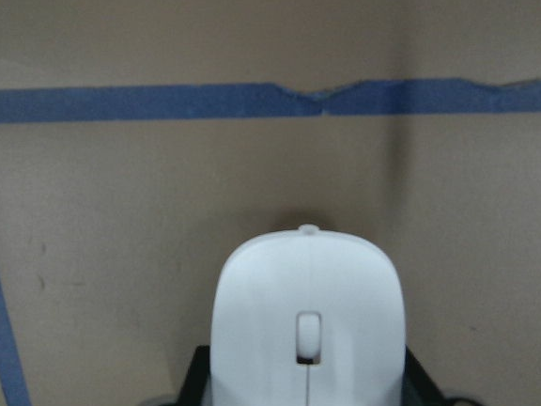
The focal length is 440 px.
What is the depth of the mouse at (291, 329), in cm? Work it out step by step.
Physical span ~ 5.7 cm
Edge pixels: (211, 329), (404, 329)
Apparent span = 404 - 211 = 193 px
Distance = focal length * physical span / apparent span = 440 * 5.7 / 193 = 13.0 cm
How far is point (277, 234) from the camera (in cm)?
12.9
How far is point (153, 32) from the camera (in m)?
0.128
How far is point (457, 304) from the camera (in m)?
0.157
